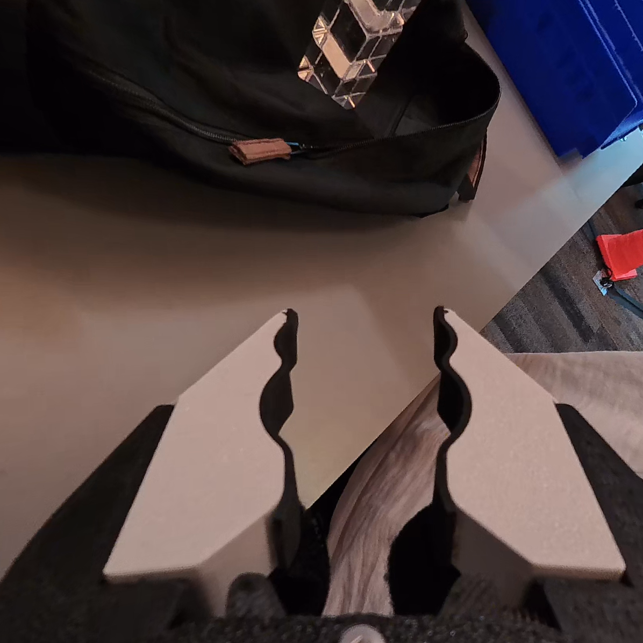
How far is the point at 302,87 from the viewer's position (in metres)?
0.301

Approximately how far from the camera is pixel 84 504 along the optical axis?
0.074m

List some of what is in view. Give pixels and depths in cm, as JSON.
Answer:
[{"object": "black backpack", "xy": [135, 20], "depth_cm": 20.7}, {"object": "white table", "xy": [23, 310], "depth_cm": 24.4}, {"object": "blue bin", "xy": [565, 20], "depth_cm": 46.4}]

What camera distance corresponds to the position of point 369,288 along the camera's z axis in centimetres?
34.0

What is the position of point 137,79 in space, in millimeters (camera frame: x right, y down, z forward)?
(-76, -102, 205)

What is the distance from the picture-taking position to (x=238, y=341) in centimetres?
28.4

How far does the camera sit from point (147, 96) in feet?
0.675

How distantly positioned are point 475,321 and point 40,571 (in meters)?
0.364

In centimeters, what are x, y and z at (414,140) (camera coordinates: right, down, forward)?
(7.1, -13.1, 32.1)

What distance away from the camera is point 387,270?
354 mm

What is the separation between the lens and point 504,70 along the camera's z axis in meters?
0.541

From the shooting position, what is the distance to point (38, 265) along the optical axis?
254 mm
